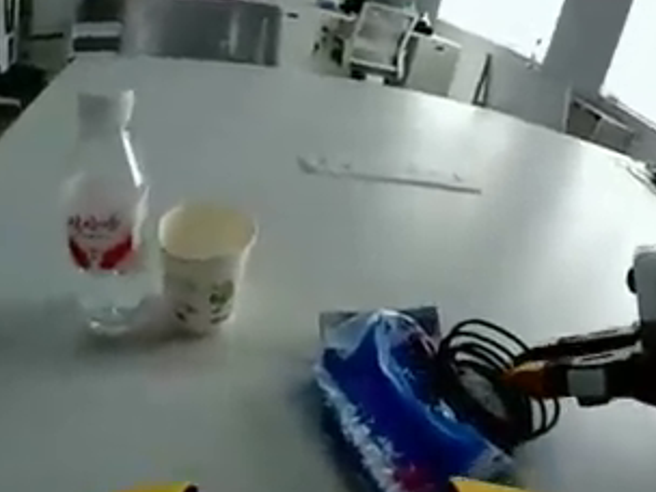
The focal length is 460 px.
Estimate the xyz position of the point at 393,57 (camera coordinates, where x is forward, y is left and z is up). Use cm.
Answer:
(332.4, -51.1, 147.9)

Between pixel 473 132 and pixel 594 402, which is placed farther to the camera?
pixel 473 132

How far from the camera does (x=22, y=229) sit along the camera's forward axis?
0.374 meters

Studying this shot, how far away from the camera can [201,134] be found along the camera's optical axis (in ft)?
2.082

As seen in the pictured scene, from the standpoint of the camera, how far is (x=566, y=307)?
0.487 meters

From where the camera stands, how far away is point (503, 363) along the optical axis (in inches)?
14.01

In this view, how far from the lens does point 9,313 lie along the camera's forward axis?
28.9cm

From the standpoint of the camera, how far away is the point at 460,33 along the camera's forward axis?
3.848 metres

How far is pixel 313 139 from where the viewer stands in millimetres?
709

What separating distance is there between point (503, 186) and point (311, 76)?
0.559m

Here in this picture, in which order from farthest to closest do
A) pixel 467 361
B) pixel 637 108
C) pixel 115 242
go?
1. pixel 637 108
2. pixel 467 361
3. pixel 115 242

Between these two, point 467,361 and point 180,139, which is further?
point 180,139

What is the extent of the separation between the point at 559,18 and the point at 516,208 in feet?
9.755

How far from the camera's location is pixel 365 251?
0.476m

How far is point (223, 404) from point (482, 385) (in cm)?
20.5

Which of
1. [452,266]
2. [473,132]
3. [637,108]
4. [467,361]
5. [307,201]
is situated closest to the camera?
[467,361]

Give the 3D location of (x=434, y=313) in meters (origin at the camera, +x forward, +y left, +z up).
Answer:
(0.369, -0.089, -0.056)

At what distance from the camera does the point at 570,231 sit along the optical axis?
68.3 cm

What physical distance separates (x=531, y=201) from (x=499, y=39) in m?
3.413

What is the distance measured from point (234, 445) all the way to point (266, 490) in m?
0.036

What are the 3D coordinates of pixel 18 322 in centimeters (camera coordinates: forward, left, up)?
(28.6, 23.6, -5.3)

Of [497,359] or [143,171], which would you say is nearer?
[497,359]

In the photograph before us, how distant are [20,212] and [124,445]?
0.295 metres
